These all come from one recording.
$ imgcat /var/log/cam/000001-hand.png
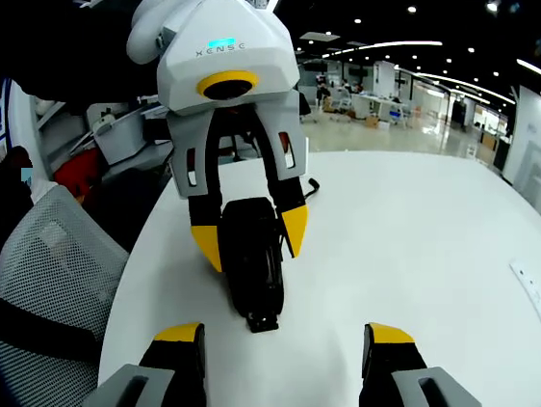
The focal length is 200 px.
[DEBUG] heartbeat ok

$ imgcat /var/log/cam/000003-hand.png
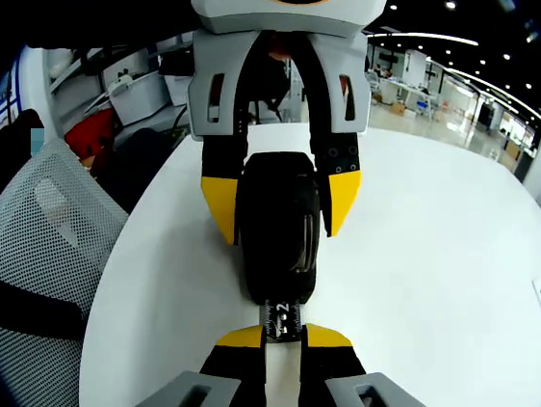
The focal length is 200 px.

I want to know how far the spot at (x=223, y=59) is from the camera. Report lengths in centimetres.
8.4 centimeters
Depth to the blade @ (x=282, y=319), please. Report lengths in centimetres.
11.4 centimeters
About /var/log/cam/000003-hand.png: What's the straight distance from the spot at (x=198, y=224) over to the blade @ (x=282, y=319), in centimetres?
13.4 centimeters
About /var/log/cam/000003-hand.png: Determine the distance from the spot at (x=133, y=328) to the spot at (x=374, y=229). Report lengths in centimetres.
24.1 centimeters
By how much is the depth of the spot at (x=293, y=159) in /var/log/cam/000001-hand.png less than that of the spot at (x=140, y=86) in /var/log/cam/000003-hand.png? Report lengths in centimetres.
65.5 centimeters
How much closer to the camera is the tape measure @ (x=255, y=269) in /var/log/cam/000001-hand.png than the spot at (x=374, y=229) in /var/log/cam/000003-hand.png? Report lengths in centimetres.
3.9 centimeters
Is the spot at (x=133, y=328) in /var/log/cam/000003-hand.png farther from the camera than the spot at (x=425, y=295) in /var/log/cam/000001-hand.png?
no
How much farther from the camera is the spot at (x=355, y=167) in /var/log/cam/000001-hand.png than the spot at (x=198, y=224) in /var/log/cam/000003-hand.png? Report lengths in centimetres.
19.7 centimeters
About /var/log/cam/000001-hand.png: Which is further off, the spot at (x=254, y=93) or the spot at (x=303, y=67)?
the spot at (x=303, y=67)
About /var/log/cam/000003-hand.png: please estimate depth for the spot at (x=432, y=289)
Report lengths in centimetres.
12.7 centimeters
